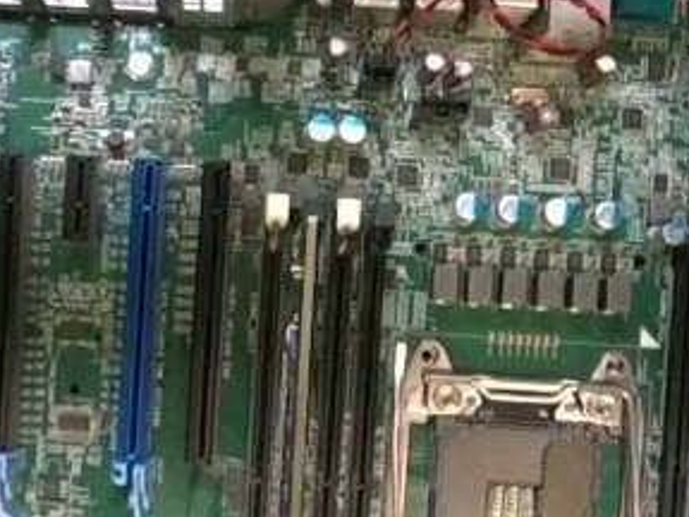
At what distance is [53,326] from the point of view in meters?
0.28

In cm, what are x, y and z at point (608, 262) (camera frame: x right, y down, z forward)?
(7.9, 0.2, 30.1)

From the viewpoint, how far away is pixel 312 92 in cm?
29.6

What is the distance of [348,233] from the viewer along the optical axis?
28.1 centimetres

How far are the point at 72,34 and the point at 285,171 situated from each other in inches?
3.05

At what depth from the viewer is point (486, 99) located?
0.30 m

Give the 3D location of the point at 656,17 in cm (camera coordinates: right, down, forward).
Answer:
(9.2, -7.1, 30.9)

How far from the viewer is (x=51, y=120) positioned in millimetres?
286

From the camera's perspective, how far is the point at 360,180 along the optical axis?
295 millimetres

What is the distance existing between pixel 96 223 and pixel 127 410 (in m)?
0.06

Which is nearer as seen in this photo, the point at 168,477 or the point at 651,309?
the point at 168,477

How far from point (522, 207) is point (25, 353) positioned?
0.16m

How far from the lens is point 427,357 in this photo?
0.29 metres

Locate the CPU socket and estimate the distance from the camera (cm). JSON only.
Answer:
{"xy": [515, 513], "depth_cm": 28.9}

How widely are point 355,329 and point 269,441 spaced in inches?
1.69

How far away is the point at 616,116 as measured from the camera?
307mm

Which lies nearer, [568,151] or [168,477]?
[168,477]
